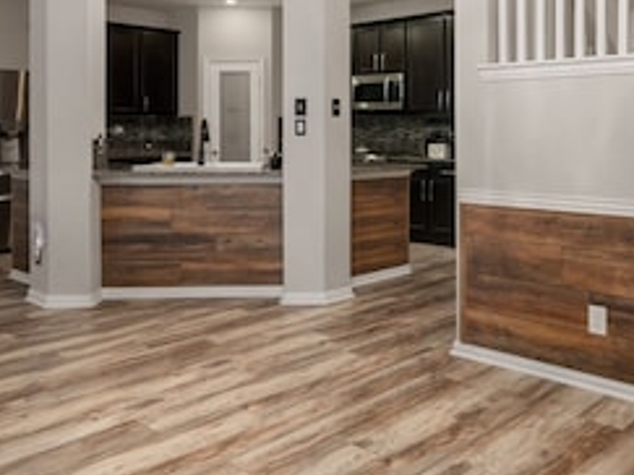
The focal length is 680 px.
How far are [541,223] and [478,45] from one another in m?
0.95

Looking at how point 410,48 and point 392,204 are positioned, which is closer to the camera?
point 392,204

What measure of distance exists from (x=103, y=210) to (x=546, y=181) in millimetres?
2985

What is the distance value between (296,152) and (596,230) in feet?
6.88

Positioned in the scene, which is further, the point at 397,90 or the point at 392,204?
the point at 397,90

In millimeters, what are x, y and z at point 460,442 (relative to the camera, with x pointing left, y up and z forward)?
(-546, -731, 2613)

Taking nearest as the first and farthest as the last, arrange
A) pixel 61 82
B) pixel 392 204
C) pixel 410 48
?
pixel 61 82, pixel 392 204, pixel 410 48

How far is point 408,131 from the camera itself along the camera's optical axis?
301 inches

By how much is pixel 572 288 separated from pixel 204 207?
2535mm

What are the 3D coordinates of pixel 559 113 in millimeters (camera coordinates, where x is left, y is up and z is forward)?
(-1145, 591, 3025)

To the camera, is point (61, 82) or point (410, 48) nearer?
point (61, 82)

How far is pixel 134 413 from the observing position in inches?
117

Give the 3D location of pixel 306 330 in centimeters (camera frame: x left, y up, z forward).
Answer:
(4, -49, 404)

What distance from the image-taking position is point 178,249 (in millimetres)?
4743

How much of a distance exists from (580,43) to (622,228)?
0.84 metres

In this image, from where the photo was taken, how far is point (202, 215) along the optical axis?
15.4 feet

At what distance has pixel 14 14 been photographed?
7.07m

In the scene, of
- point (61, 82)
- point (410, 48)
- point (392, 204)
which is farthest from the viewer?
point (410, 48)

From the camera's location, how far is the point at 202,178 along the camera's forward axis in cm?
466

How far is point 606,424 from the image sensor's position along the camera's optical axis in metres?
2.73

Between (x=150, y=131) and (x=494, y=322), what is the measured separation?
6176 mm

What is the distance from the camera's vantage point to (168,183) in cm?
468

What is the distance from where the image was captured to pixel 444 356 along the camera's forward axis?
356 centimetres
